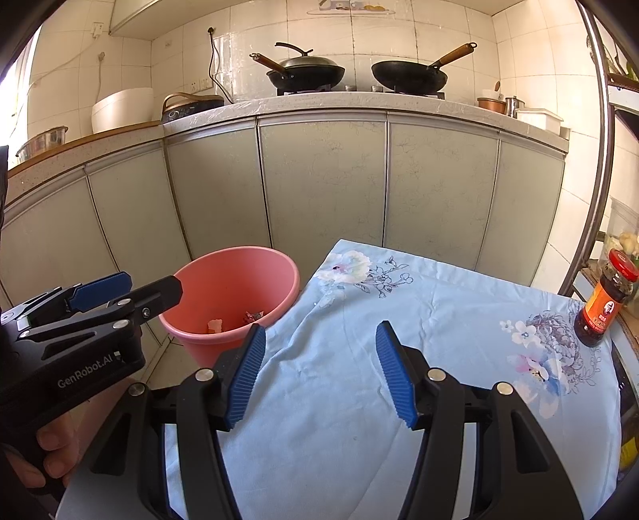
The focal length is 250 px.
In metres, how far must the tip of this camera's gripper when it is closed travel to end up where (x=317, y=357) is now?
0.133

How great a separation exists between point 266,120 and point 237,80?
766mm

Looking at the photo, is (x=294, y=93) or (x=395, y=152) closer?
(x=395, y=152)

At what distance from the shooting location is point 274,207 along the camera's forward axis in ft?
2.668

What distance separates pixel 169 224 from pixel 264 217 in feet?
1.270

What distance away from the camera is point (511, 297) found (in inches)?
11.06

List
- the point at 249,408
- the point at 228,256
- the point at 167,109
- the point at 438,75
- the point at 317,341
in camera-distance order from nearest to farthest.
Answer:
the point at 249,408
the point at 317,341
the point at 228,256
the point at 438,75
the point at 167,109

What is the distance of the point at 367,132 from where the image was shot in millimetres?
649

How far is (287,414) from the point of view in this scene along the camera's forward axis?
19.1 centimetres

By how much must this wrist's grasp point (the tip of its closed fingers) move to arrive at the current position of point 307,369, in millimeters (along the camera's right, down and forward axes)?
(-14, 70, 104)

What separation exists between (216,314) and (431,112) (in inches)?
30.48

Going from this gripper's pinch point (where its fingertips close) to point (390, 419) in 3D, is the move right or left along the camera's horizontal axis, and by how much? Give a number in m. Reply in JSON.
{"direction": "right", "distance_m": 0.061}

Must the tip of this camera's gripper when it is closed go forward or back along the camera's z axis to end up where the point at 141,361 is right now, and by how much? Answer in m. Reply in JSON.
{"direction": "back", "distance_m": 0.054}

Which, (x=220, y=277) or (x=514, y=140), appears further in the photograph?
(x=514, y=140)

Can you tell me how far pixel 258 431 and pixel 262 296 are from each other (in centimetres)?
31.5

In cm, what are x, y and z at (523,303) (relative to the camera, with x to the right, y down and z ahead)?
(29.9, 5.8, 26.7)

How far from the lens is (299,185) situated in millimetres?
762

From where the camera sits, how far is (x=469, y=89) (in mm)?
893

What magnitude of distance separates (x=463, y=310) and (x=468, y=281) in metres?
0.060

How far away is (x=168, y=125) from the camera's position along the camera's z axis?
0.656m

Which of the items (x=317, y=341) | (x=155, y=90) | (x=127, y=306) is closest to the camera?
(x=127, y=306)

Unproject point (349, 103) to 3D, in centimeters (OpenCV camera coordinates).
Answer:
(8.5, -45.9, 59.7)

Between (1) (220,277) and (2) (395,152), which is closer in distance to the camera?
(1) (220,277)

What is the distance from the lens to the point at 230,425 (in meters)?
0.062

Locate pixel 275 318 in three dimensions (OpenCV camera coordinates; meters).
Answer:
(-0.053, 0.064, 0.286)

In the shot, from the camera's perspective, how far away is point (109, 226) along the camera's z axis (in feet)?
1.702

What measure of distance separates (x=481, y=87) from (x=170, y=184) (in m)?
1.604
